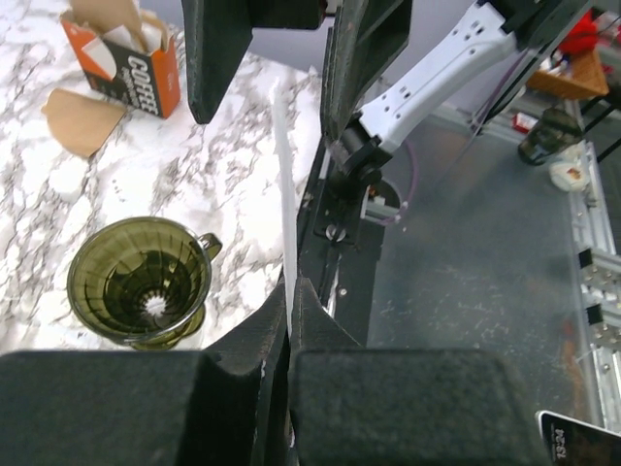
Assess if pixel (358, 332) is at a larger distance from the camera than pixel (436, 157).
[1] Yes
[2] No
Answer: [2] No
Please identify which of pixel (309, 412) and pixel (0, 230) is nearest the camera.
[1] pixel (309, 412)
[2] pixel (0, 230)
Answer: [1] pixel (309, 412)
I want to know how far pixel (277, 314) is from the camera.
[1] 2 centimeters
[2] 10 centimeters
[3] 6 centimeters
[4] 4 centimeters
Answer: [2] 10 centimeters
